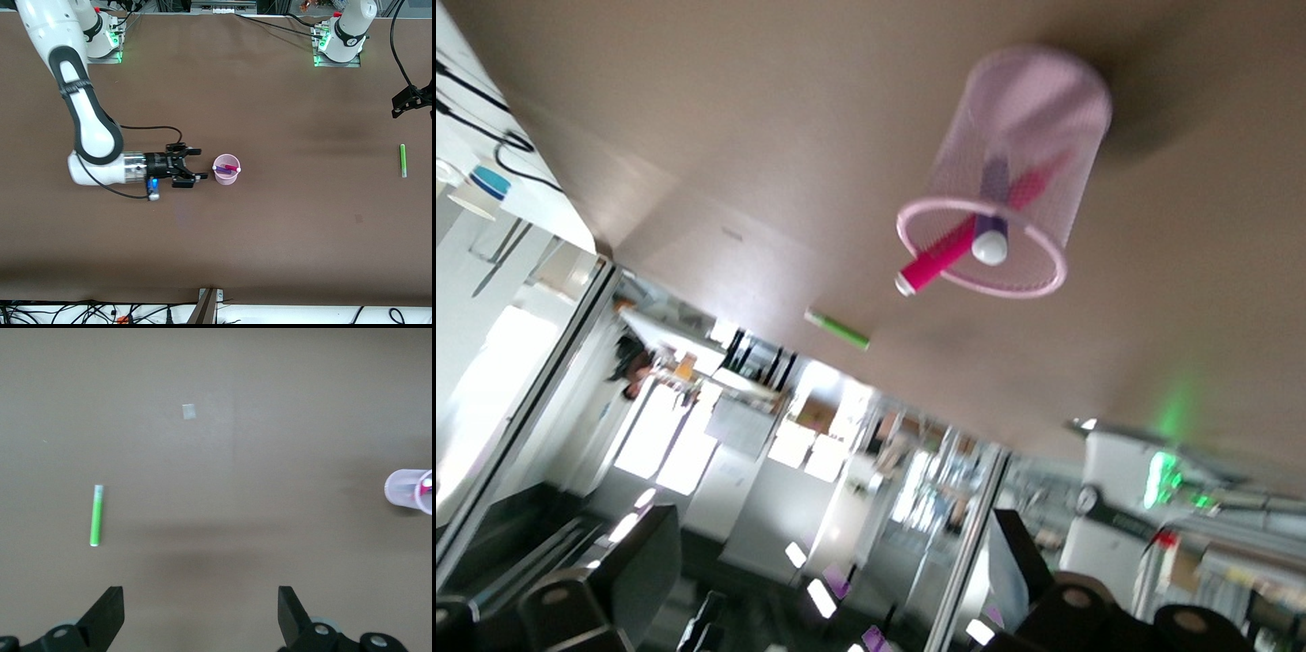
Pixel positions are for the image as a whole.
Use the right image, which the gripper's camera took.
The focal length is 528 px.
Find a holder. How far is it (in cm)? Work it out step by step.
Pixel: (1034, 130)
Opposite edges: (968, 288), (1039, 48)
Apparent size = √((1039 - 968)² + (288 - 48)²) = 250 px
Real size ≈ 13.0 cm
Distance = focal length · real size / apparent size = 528 · 13.0 / 250 = 27.5 cm
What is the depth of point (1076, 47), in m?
0.247
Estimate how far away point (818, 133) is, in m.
0.404
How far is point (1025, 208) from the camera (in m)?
0.249
